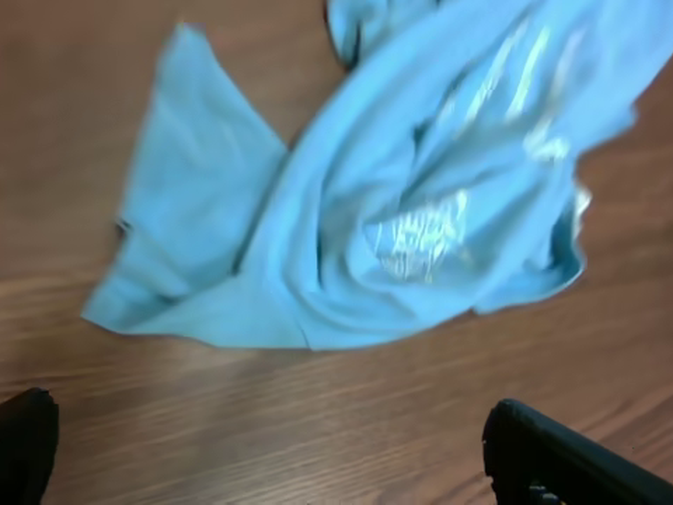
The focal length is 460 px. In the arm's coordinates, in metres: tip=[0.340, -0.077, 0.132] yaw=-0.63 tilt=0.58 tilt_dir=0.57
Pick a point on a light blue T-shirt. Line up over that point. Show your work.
Light blue T-shirt: at (324, 244)
Spot straight below the gripper: (209, 339)
Error right in the picture ≈ 0.062 m
Error up in the picture ≈ 0.051 m
Picture right, in the arm's axes = (cos(yaw), sin(yaw)) = (cos(-0.63), sin(-0.63)) = (0.808, -0.589)
Picture up, in the arm's axes = (-sin(yaw), cos(yaw)) = (0.589, 0.808)
Move = error right · picture right + error up · picture up = 0.062 · (0.808, -0.589) + 0.051 · (0.589, 0.808) = (0.080, 0.005) m
Goal = tip + move = (0.340, -0.077) + (0.080, 0.005) = (0.420, -0.072) m
Distance to move = √(0.080² + 0.005²) = 0.080 m
Lined up already (within 0.02 m)? 0.080 ≥ 0.02, so no
